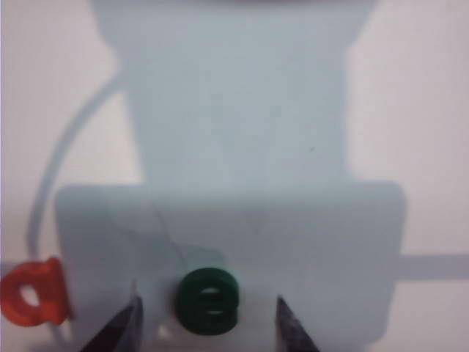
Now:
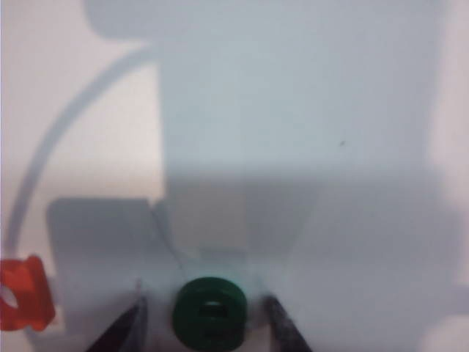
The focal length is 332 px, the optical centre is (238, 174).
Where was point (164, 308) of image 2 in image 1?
[168, 298]
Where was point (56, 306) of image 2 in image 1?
[71, 302]
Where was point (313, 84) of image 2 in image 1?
[284, 103]
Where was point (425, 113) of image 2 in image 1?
[375, 122]
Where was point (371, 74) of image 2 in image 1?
[330, 93]
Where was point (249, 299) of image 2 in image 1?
[242, 286]
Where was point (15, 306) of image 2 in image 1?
[37, 303]
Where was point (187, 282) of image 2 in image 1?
[187, 273]
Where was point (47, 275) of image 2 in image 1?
[65, 274]
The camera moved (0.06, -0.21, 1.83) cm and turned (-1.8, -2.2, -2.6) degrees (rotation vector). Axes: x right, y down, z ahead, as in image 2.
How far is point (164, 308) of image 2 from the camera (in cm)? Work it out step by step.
In image 1: (168, 298)
Lens distortion: small
With the camera's turn undone = (168, 298) rotated by (1.8, 2.2, 2.6) degrees = (177, 282)
Disparity in y = 282 - 308 = -26 px
Pixels from centre = 282 - 174 = 108 px
Depth = (focal length × move down - pixels from centre × move ahead) / disparity = (332 × (-0.21) - 108 × 1.83) / (-26) = (-69.72 - 197.64) / (-26) = -267.36 / (-26) = 10.3 cm
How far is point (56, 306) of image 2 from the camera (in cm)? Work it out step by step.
In image 1: (71, 302)
Lens distortion: small
With the camera's turn undone = (71, 302) rotated by (1.8, 2.2, 2.6) degrees = (83, 281)
Disparity in x = 83 - 56 = 27 px
Pixels from centre = 83 - 238 = -155 px
Depth = (focal length × move right - pixels from centre × move ahead) / disparity = (332 × 0.06 - (-155) × 1.83) / 27 = (19.92 - (-283.65)) / 27 = 303.57 / 27 = 11.2 cm
